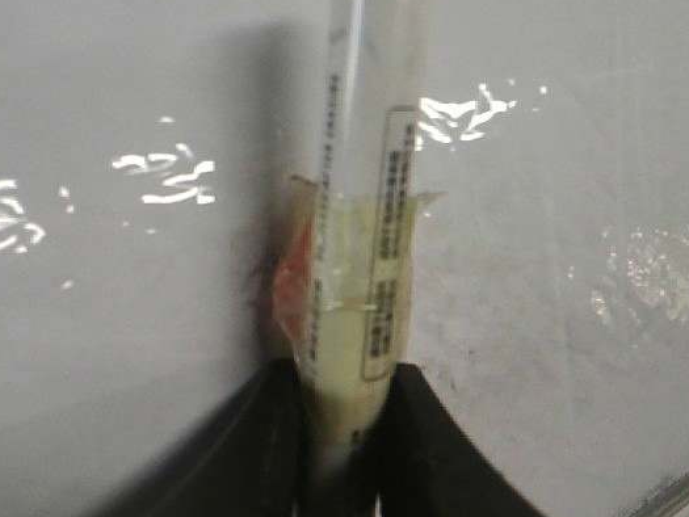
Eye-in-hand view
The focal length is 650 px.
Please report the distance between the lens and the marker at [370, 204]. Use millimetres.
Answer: 92 millimetres, roughly.
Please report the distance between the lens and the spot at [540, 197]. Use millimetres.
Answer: 156 millimetres, roughly.
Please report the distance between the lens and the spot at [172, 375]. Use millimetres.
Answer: 106 millimetres, roughly.
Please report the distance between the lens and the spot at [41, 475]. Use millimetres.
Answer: 97 millimetres, roughly.
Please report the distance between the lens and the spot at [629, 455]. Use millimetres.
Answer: 202 millimetres, roughly.
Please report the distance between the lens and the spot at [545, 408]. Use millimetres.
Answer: 173 millimetres, roughly.
